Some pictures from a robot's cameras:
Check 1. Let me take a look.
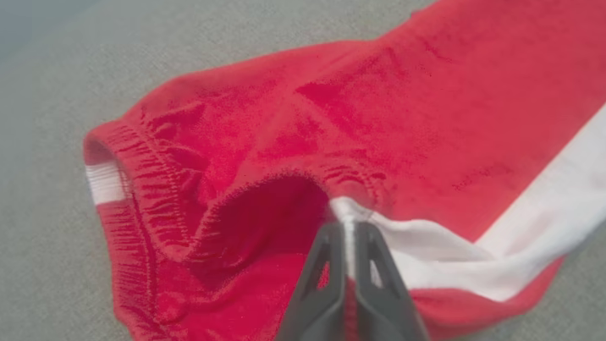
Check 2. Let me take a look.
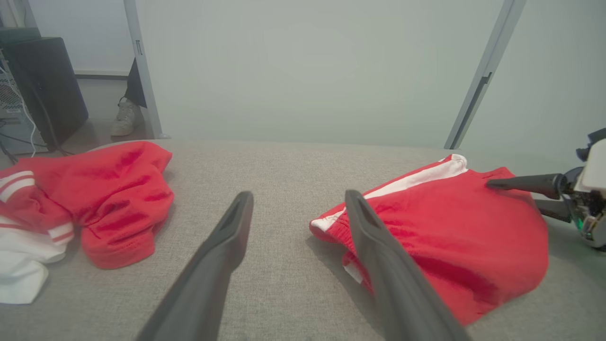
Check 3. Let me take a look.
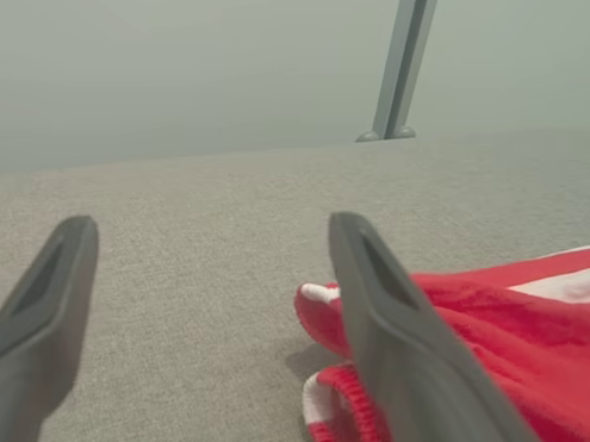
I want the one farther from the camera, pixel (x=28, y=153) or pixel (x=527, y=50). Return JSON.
{"value": "pixel (x=527, y=50)"}
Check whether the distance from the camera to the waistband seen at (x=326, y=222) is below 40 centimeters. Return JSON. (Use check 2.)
{"value": true}
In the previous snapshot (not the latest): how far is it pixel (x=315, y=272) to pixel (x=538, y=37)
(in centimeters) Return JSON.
{"value_cm": 93.7}
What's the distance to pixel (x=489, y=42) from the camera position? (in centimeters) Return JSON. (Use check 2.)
{"value_cm": 63.2}
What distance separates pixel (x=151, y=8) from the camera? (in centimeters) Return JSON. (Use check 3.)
{"value_cm": 65.6}
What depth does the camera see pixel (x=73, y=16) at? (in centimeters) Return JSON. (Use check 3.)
{"value_cm": 62.0}
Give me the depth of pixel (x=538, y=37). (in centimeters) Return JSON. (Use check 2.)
{"value_cm": 62.7}
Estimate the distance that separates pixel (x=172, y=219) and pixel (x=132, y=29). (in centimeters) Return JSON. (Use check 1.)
{"value_cm": 18.8}
